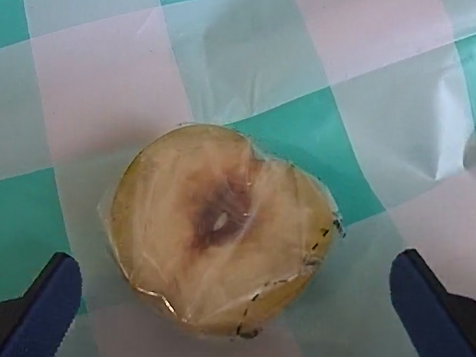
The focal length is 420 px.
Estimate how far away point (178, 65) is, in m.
0.170
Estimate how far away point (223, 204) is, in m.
0.116
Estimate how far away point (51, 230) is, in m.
0.130
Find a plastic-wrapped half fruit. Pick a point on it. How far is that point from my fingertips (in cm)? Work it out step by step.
Where the fingertips would meet: at (236, 254), depth ≈ 13.1 cm
Plastic-wrapped half fruit: at (221, 232), depth ≈ 11.0 cm
Ahead = object depth − fingertip depth = 11.0 − 13.1 = -2.1 cm
Right of the fingertips ≈ -0.4 cm
Down from the fingertips ≈ -1.1 cm
Straight-line distance = √(ahead² + right² + down²) = √((-2.1)² + (-0.4)² + (-1.1)²) = 2.4 cm
